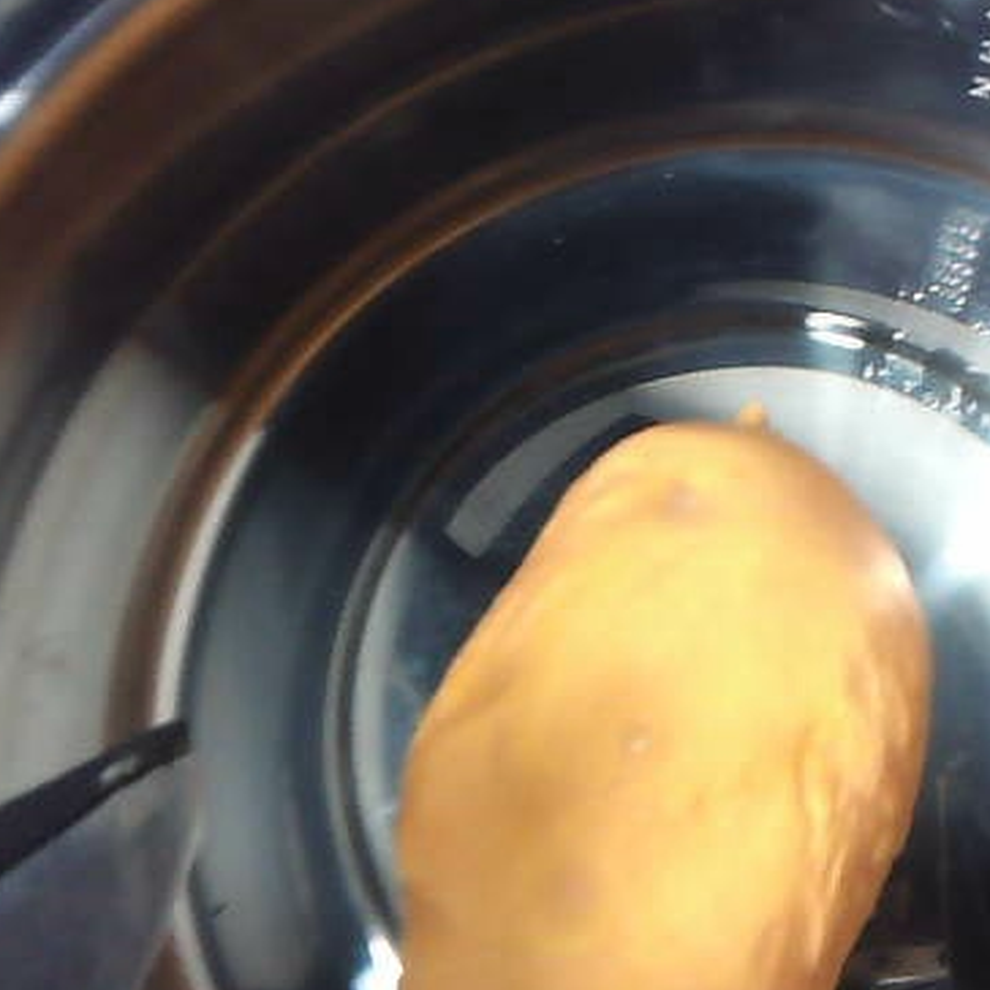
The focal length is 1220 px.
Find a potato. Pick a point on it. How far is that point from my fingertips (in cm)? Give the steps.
Where the fingertips would meet: at (630, 755), depth ≈ 13.4 cm
Potato: at (664, 768), depth ≈ 13.3 cm
Ahead = object depth - fingertip depth = 13.3 - 13.4 = -0.1 cm
Right of the fingertips ≈ 0.4 cm
Down from the fingertips ≈ 0.1 cm
Straight-line distance = √(ahead² + right² + down²) = √((-0.1)² + 0.4² + 0.1²) = 0.4 cm
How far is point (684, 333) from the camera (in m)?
0.210
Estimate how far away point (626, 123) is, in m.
0.180
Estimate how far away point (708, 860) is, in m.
0.130
